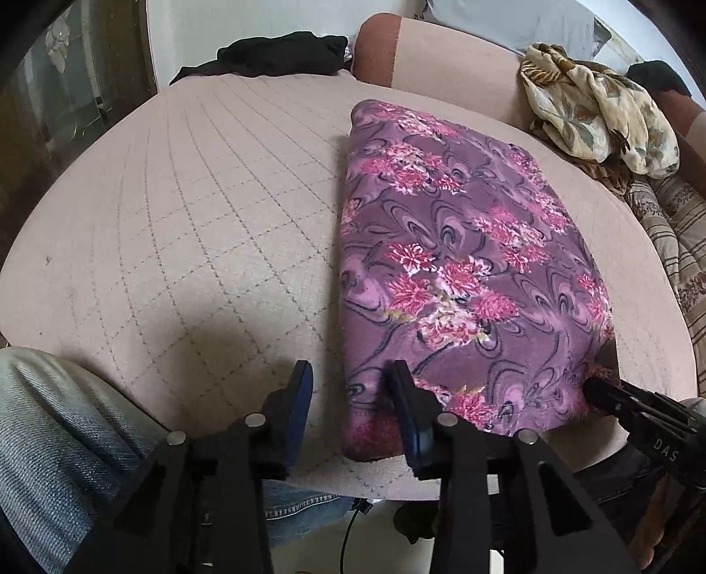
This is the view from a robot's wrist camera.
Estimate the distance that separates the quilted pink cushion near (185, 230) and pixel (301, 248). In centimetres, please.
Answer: 9.2
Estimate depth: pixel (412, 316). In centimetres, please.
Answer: 12.5
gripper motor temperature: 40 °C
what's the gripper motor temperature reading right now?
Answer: 40 °c
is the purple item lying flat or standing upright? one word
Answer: flat
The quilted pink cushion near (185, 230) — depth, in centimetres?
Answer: 16.9
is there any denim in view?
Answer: yes, on the left
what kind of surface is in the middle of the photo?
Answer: it's a pinkish-beige padded seat with stitched diamond lines.
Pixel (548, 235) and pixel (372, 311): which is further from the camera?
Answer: pixel (548, 235)
